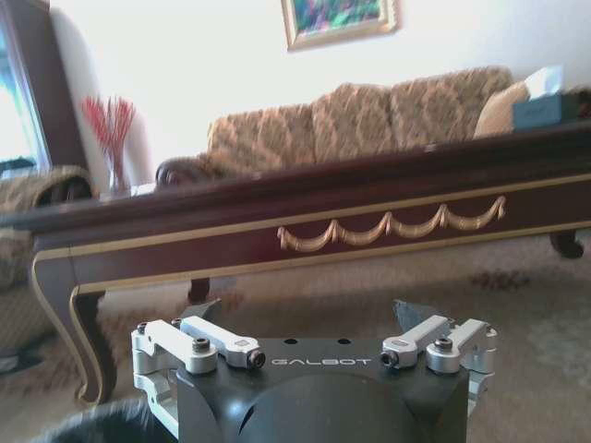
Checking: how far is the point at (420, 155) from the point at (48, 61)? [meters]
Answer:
3.10
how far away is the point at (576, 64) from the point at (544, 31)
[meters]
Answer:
0.31
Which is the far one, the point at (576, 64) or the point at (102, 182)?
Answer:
point at (102, 182)
